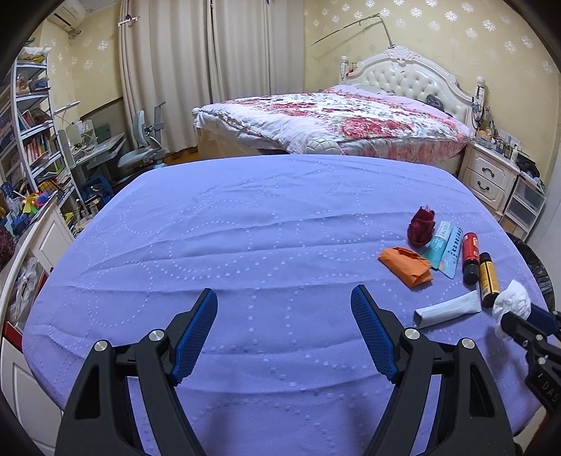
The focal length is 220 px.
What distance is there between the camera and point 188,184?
35.7cm

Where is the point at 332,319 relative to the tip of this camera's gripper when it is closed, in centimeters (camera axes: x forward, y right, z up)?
(2.9, 3.9, -3.2)

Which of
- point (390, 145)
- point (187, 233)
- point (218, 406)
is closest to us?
point (218, 406)

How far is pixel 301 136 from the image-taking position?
0.543 meters

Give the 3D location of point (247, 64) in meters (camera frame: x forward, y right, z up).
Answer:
(2.060, -0.465, 2.180)

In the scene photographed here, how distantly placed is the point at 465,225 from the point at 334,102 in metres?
1.383

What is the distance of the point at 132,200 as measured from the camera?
334 millimetres

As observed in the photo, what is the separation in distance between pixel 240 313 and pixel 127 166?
6.993ft

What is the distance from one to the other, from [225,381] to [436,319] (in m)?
0.173

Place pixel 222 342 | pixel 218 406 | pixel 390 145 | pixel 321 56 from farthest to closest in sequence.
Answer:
pixel 321 56, pixel 390 145, pixel 222 342, pixel 218 406

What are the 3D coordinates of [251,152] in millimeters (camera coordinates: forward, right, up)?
(803, -126, 330)

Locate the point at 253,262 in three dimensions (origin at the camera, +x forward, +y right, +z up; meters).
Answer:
(0.209, -0.029, -0.026)

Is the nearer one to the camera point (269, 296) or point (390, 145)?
point (269, 296)

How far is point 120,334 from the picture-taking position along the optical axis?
142 millimetres

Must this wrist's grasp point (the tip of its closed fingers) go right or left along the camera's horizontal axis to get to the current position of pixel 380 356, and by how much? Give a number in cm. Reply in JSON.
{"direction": "right", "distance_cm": 3.9}

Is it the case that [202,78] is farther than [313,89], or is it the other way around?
[313,89]

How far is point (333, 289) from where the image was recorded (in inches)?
7.15

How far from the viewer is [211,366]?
0.131 m

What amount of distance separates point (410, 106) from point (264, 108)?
132.9 cm

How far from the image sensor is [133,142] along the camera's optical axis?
74.38 inches

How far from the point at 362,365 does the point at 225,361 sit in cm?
10.0

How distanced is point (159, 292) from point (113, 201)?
313 millimetres

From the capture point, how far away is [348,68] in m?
2.118

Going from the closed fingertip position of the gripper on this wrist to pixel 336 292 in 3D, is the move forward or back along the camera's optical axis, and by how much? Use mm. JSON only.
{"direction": "forward", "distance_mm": 49}

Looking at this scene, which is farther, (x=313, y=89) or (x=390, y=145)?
(x=313, y=89)

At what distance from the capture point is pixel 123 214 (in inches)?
11.68

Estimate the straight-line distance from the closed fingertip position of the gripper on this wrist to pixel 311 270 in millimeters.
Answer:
73
